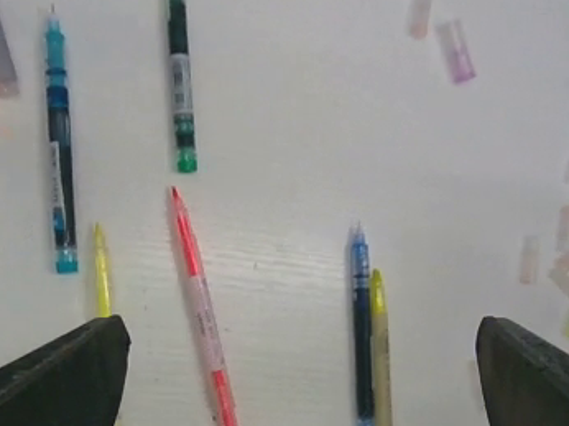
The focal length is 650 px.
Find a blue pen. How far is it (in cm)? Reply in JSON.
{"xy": [61, 153], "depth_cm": 29.1}
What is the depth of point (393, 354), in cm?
38.1
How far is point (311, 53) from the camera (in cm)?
36.7
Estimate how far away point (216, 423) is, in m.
0.325
